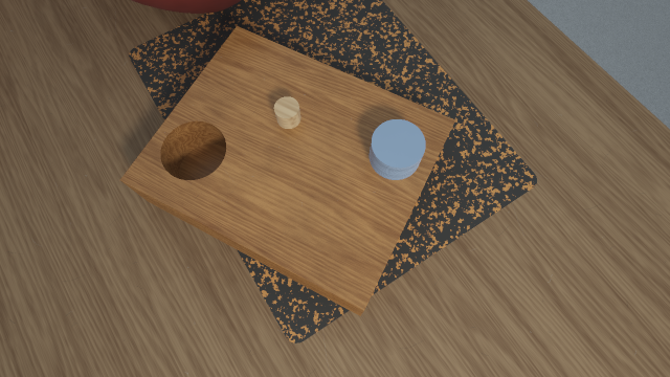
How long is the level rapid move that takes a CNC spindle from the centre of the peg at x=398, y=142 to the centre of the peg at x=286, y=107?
0.089 m
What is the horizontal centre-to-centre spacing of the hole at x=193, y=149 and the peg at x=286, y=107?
0.078 m
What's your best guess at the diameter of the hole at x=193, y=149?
0.051 m
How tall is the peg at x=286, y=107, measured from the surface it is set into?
0.016 m
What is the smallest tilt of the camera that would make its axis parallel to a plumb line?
21 degrees
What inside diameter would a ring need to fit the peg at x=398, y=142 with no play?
0.039 m
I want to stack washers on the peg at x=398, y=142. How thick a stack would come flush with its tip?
0.023 m
